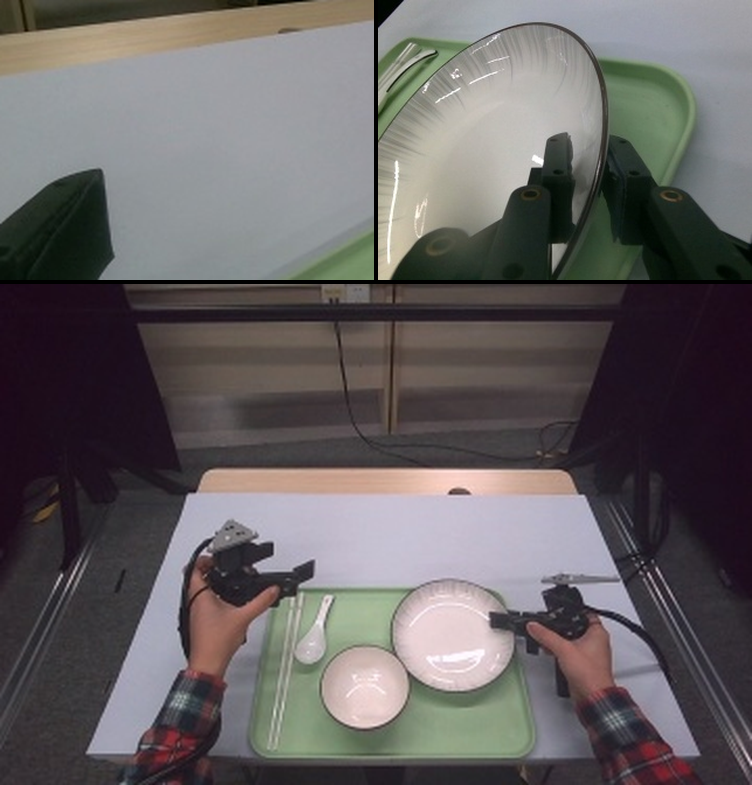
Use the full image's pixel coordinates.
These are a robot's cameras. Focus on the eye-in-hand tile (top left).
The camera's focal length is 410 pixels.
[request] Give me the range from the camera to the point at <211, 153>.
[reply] Close to 279 mm.
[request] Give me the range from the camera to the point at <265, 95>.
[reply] Close to 341 mm.
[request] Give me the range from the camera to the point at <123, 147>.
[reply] Close to 274 mm.
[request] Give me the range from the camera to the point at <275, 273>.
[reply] Close to 212 mm.
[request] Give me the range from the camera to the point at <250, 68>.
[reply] Close to 369 mm.
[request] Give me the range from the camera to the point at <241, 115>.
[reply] Close to 314 mm.
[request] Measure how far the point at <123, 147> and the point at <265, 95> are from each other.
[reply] Approximately 134 mm.
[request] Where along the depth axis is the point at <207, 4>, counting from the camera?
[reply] About 2129 mm from the camera.
